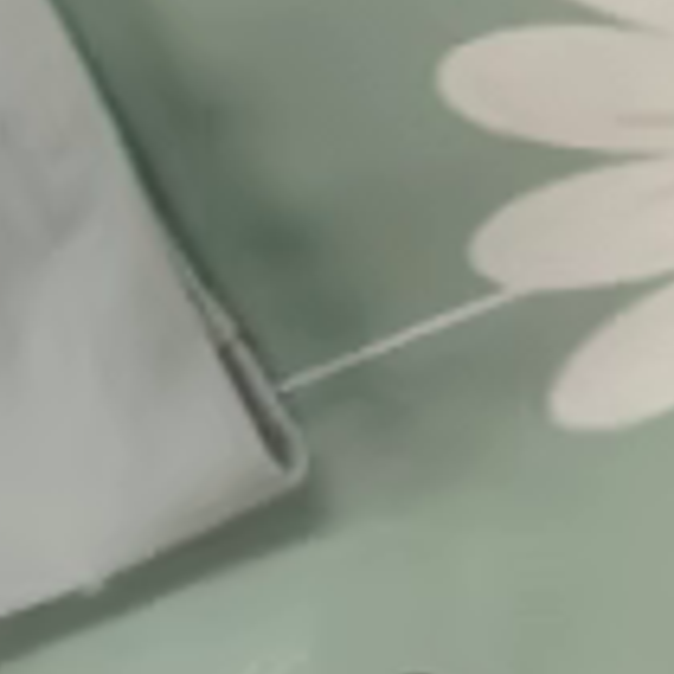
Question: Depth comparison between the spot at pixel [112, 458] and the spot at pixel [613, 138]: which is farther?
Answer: the spot at pixel [112, 458]

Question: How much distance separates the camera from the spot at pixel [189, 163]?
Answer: ~210 millimetres

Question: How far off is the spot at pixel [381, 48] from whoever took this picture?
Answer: ~198 millimetres

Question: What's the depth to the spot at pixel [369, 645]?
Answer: ~228 millimetres

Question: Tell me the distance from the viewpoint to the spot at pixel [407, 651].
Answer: ~227 millimetres

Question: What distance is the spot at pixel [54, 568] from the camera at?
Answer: ~240 millimetres

